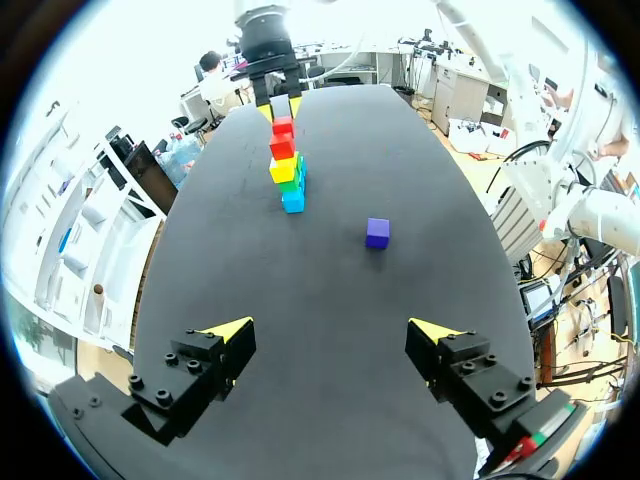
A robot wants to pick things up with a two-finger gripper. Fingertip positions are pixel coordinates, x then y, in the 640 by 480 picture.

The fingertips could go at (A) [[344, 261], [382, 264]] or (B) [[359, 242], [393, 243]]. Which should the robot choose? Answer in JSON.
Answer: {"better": "B", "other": "misses"}

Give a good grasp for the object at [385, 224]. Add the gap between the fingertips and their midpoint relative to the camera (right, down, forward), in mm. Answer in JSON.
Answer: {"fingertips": [[359, 235], [394, 238]], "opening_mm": 50, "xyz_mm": [68, -11, 298]}

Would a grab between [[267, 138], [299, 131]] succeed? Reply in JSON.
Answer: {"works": true}

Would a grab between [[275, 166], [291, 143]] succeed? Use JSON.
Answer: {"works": false, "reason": "finger_hits_object"}

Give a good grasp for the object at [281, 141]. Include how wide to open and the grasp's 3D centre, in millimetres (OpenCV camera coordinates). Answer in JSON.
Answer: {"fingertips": [[268, 148], [300, 141]], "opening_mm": 51, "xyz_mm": [-70, -152, 290]}

